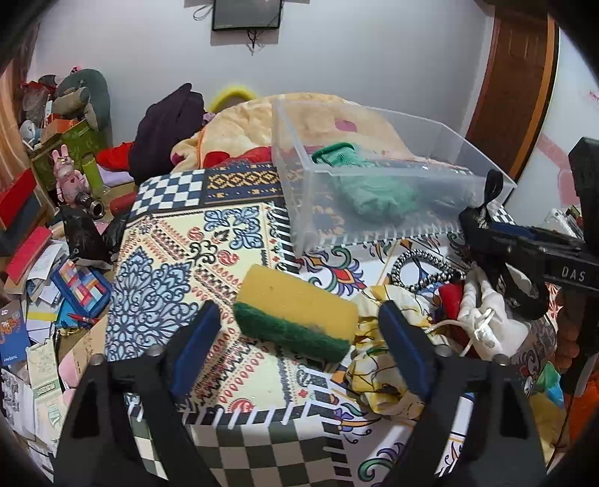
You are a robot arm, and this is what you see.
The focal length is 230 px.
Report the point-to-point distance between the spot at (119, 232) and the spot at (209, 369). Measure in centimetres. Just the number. 53.2
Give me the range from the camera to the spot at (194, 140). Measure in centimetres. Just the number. 58.7
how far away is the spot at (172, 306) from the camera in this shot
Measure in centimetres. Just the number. 13.8
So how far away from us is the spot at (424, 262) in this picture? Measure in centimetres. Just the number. 18.0
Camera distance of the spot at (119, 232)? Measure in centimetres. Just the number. 44.8
